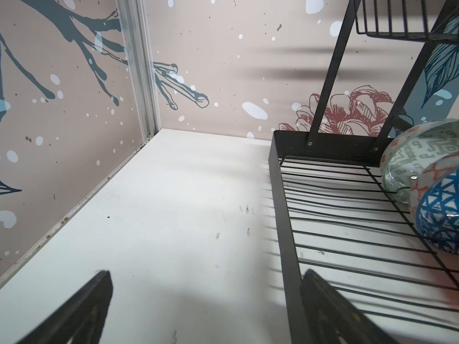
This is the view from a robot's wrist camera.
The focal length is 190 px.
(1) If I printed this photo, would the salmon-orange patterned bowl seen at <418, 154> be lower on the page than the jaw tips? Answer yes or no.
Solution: no
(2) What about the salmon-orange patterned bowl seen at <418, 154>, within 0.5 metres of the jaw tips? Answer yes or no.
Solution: yes
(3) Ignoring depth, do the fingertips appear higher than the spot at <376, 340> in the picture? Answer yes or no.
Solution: yes
